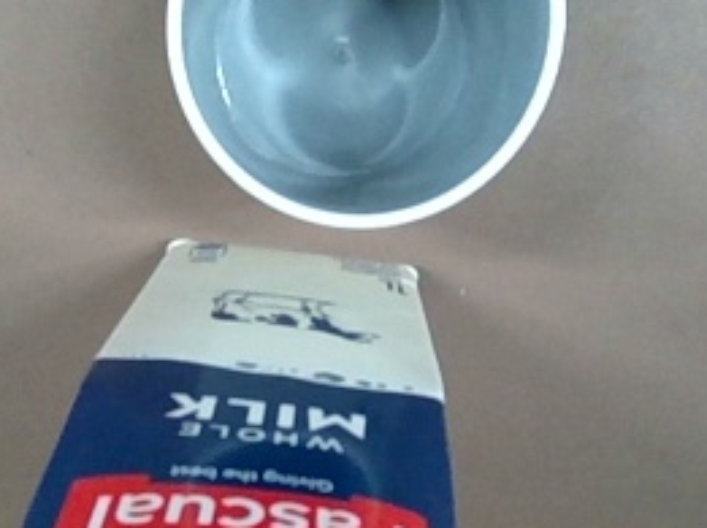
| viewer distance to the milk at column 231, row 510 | 15 cm. |
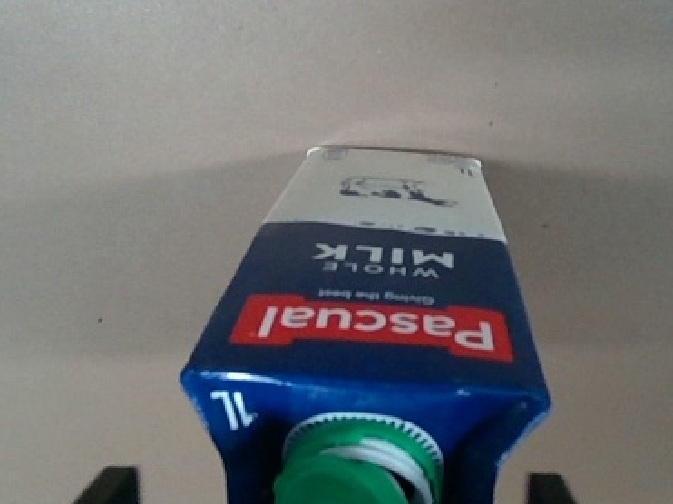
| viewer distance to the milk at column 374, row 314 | 15 cm. |
